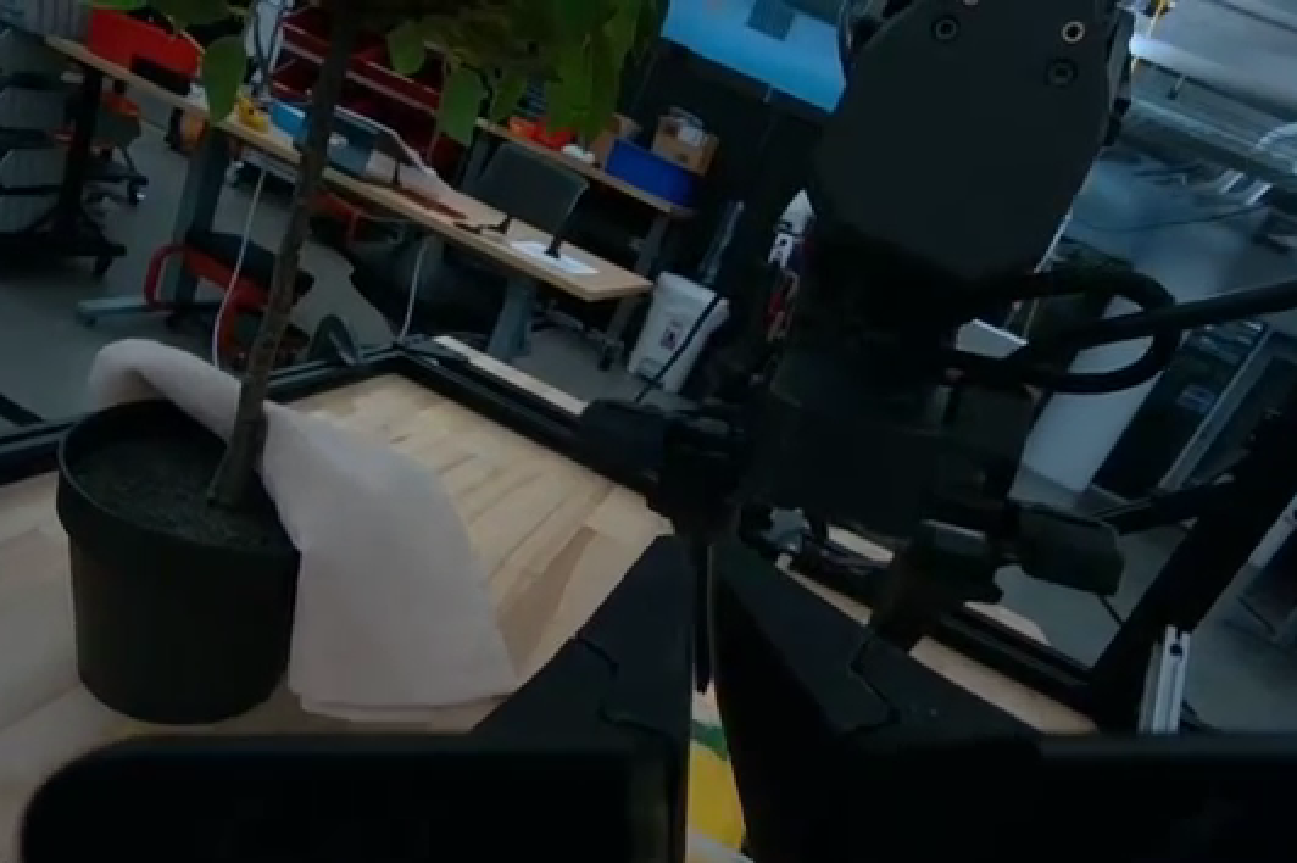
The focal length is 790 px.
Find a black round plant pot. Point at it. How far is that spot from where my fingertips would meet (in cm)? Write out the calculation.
Where the fingertips would meet: at (702, 583), depth ≈ 11.0 cm
Black round plant pot: at (174, 586), depth ≈ 29.4 cm
Forward = object depth - fingertip depth = 29.4 - 11.0 = 18.4 cm
Right of the fingertips ≈ -18.1 cm
Down from the fingertips ≈ 3.4 cm
Distance = √(forward² + right² + down²) = √(18.4² + (-18.1)² + 3.4²) = 26.0 cm
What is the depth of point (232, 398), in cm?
34.9
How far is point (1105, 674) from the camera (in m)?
0.747
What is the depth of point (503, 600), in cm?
53.2
